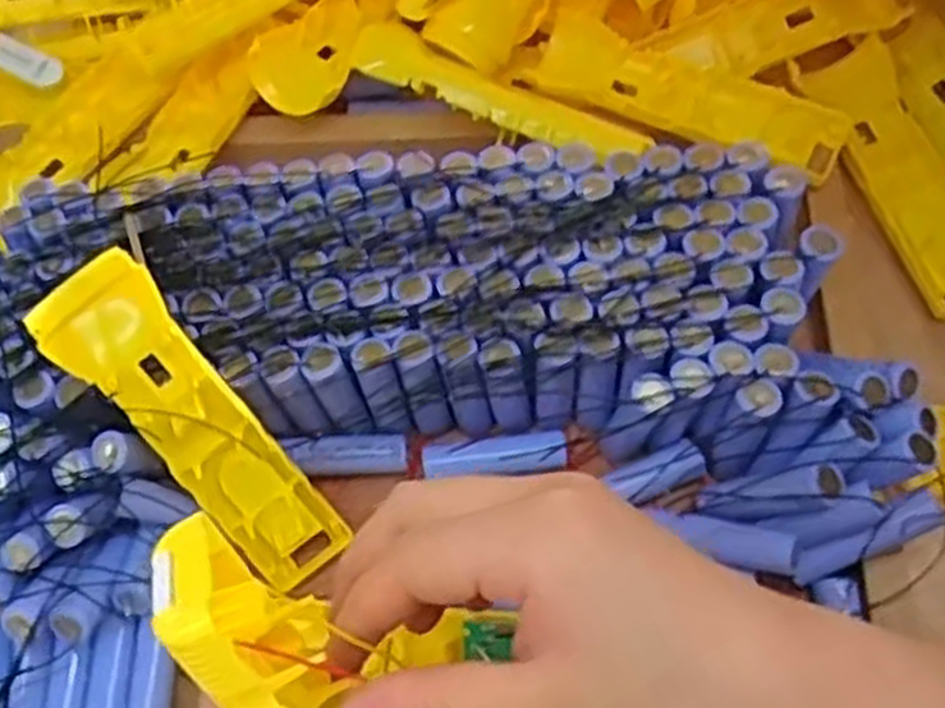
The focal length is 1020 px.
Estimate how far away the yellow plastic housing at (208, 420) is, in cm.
43.5
